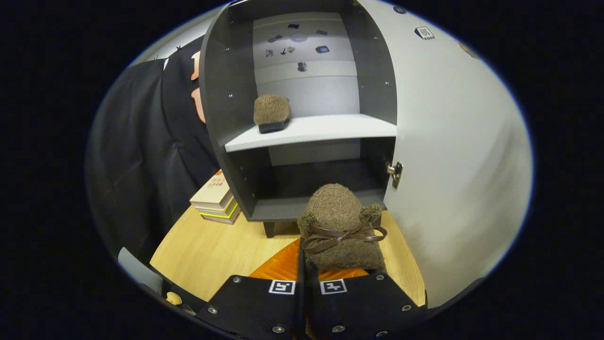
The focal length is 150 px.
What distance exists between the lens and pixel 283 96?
1.458ft

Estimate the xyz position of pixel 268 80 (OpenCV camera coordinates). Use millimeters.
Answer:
(-127, -363, 408)

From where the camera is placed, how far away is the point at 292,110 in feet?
1.55

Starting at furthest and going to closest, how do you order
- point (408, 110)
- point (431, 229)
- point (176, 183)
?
point (176, 183) > point (408, 110) > point (431, 229)

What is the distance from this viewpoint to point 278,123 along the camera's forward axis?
0.26 metres

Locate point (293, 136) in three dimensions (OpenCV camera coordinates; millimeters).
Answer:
(-21, -73, 243)

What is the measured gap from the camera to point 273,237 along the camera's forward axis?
1.319ft

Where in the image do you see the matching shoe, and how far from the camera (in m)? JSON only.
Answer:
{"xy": [271, 112], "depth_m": 0.253}

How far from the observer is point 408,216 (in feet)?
0.71

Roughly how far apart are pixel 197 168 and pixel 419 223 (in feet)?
3.44

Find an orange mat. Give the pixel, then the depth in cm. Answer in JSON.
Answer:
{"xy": [279, 267], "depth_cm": 9.0}

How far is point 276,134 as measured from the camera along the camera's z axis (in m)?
0.26

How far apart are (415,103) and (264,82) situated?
1.489 ft

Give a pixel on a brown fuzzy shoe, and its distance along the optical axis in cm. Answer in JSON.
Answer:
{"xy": [342, 222], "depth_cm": 12.0}

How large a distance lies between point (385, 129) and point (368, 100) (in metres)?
0.21

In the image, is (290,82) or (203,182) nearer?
(290,82)

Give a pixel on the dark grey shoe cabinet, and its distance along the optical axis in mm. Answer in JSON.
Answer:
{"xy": [226, 94], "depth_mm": 245}

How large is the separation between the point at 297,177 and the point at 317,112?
0.26 meters

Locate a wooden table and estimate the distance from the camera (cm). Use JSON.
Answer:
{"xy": [207, 250], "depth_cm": 35.7}

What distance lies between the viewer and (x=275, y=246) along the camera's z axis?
0.37 m

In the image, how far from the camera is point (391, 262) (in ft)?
0.90

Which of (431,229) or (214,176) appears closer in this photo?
(431,229)

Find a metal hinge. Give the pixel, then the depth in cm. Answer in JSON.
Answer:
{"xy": [395, 173], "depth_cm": 25.9}
